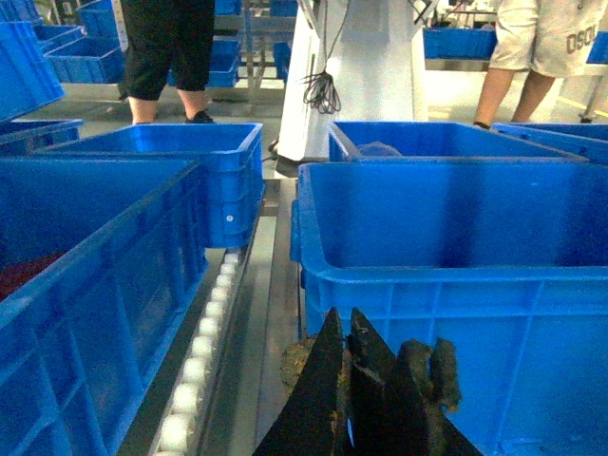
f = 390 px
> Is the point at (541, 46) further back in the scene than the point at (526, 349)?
Yes
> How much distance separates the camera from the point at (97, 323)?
26.9 centimetres
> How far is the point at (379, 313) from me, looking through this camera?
22.6 centimetres
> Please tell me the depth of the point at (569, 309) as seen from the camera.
23.4 centimetres
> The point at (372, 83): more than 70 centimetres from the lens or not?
Yes
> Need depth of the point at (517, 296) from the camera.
22.8 centimetres
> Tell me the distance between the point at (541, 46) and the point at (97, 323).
213.0 centimetres
